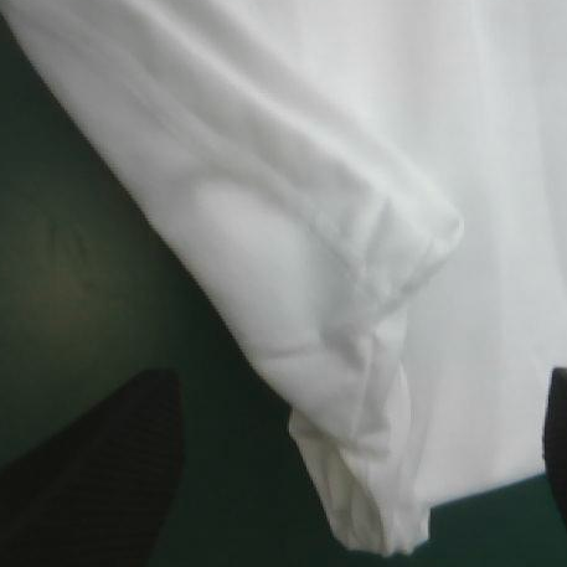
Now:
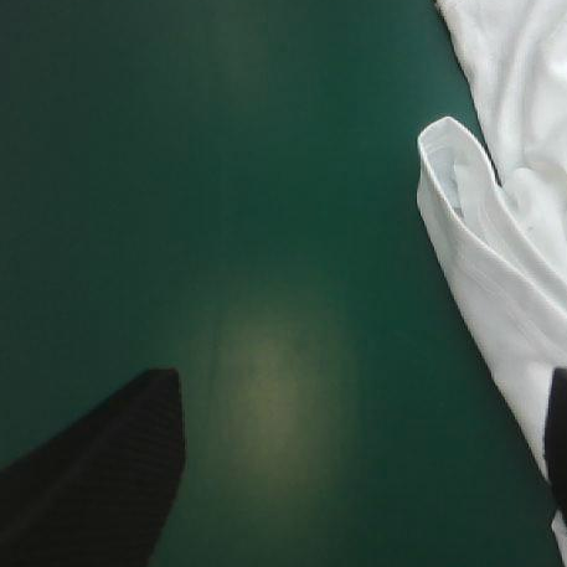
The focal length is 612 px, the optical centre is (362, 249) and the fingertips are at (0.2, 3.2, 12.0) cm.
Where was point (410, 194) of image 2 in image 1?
out of view
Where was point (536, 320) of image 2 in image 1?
[182, 96]
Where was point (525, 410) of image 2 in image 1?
[205, 267]
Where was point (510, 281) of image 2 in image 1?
[114, 17]
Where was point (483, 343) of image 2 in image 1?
[112, 157]
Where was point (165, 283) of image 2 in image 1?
out of view
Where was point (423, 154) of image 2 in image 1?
out of view
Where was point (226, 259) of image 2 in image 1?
out of view
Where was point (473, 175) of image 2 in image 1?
out of view
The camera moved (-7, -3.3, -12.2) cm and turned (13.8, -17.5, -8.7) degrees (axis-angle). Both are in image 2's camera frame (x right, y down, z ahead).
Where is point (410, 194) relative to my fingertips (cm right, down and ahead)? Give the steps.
In image 1: out of view, so can't triangulate
Depth ~ 33.2 cm
Right of the camera = (x - centre x) * depth / focal length = (410 - 362) * 33.2 / 612 = 2.6 cm
Down from the camera = (y - centre y) * depth / focal length = (194 - 249) * 33.2 / 612 = -3.0 cm
Offset = (right, down, depth) - fingertips = (2.6, -3.0, 33.2) - (0.2, 3.2, 12.0) = (2.4, -6.2, 21.2) cm
Would closing now pinch that exact spot? no
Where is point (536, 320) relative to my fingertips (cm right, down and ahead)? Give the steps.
In image 1: (182, 96)
Lens distortion: small
Without the rotation = (182, 96) rotated by (-13.8, 17.5, 8.7) degrees = (389, 240)
Disparity in x = 389 - 536 = -147 px
Pixels from centre = 389 - 362 = 27 px
Depth = (focal length * move right - pixels from centre * move ahead) / disparity = (612 * (-7) - 27 * (-12.2)) / (-147) = (-4284 - (-329.4)) / (-147) = -3954.6 / (-147) = 26.9 cm
Right of the camera = (x - centre x) * depth / focal length = (536 - 362) * 26.9 / 612 = 7.6 cm
Down from the camera = (y - centre y) * depth / focal length = (320 - 249) * 26.9 / 612 = 3.1 cm
Offset = (right, down, depth) - fingertips = (7.6, 3.1, 26.9) - (0.2, 3.2, 12.0) = (7.4, -0.1, 14.9) cm
Would closing now pinch that exact spot? no
